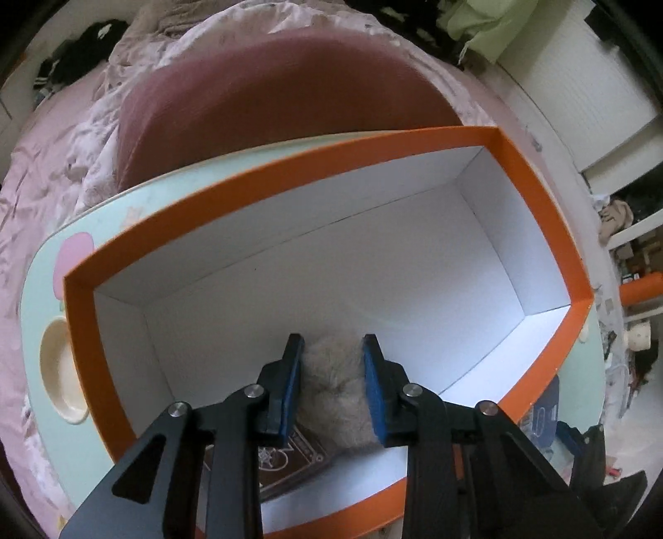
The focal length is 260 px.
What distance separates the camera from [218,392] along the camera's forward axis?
118 mm

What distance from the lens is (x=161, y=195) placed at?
0.442 feet

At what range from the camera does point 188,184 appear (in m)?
0.140

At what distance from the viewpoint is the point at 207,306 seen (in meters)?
0.126

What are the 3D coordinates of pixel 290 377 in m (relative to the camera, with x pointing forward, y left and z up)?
(0.091, 0.015, -0.032)

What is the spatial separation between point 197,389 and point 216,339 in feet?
0.099

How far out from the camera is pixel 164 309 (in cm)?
12.1

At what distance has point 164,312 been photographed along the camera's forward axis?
12.0 cm

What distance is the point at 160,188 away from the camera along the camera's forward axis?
13.5 cm

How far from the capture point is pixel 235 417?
66mm

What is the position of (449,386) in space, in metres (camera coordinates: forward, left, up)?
(0.143, -0.076, -0.061)

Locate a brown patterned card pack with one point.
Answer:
(289, 456)

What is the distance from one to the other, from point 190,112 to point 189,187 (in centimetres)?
6.8

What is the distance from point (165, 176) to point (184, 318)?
0.102m
